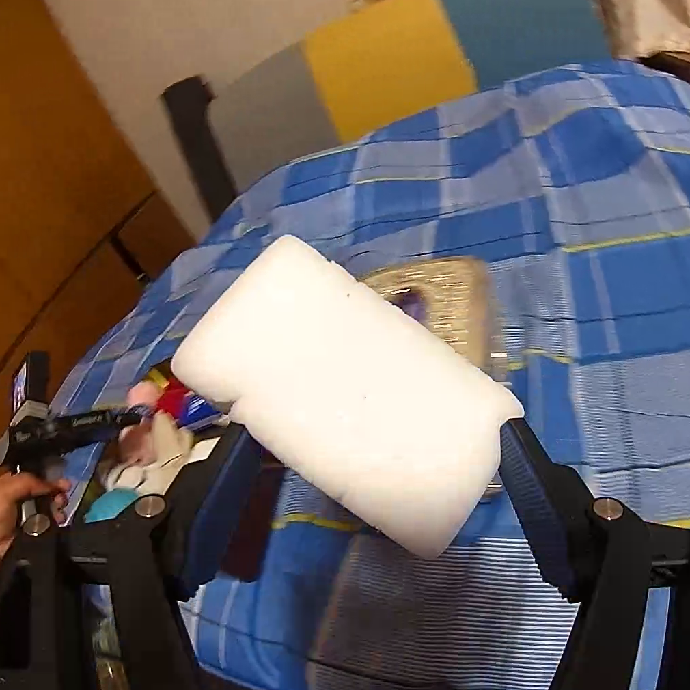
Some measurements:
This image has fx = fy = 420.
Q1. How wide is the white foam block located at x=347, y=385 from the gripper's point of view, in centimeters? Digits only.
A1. 5.2

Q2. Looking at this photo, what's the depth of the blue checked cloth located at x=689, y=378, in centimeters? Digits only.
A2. 25.8

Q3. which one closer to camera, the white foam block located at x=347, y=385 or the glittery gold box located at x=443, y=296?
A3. white foam block

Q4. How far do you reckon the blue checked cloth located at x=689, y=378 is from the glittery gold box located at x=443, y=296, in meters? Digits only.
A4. 0.209

